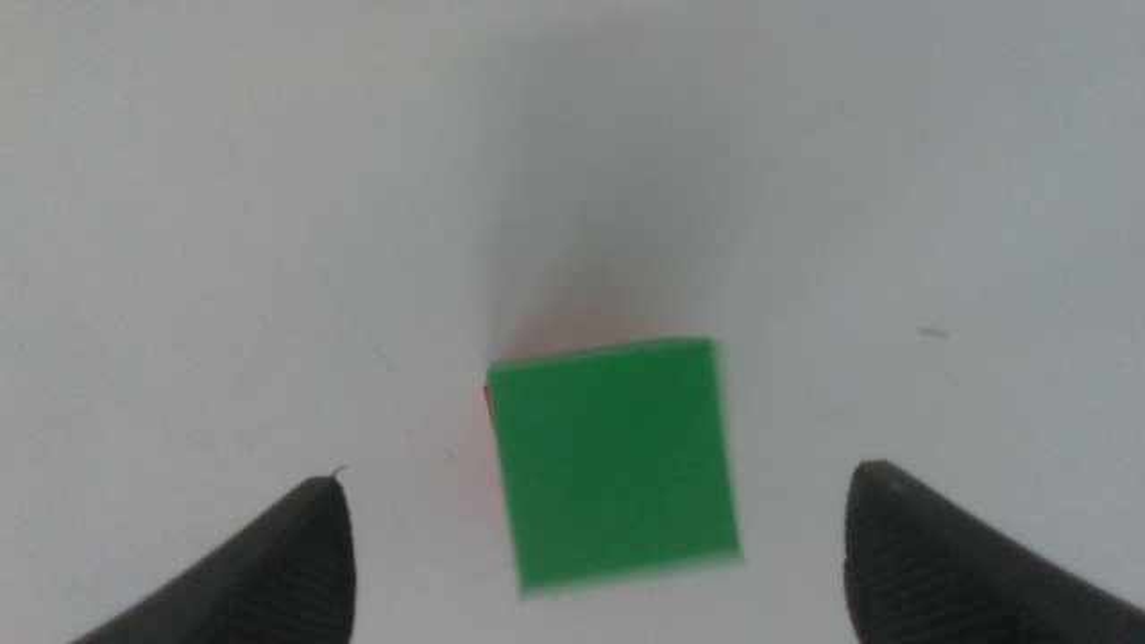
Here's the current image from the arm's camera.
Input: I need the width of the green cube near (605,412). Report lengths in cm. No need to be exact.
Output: Around 5 centimetres across.
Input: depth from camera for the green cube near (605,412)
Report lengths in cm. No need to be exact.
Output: 17 centimetres or so.
